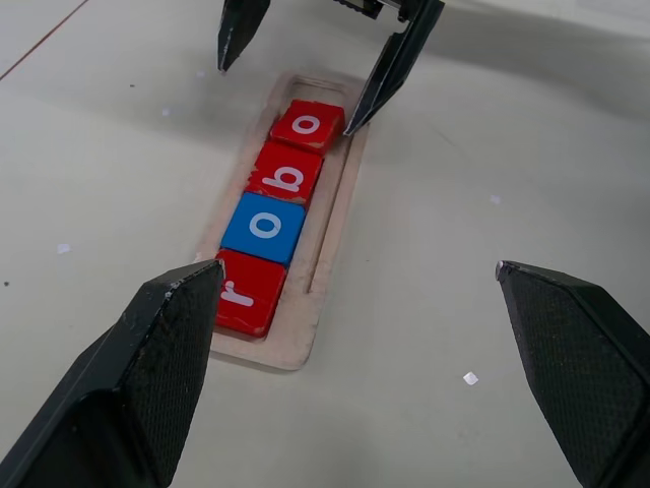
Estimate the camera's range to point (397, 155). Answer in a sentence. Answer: The estimated depth of point (397, 155) from the camera is 21.8 centimetres.
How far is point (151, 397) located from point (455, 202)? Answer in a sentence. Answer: The real-world distance between point (151, 397) and point (455, 202) is approximately 17.6 centimetres.
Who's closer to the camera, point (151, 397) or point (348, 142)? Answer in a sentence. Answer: Between point (348, 142) and point (151, 397), the nearer to the camera turns out to be point (151, 397).
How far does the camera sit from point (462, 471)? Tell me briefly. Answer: The camera's distance to point (462, 471) comes out to 14.6 centimetres.
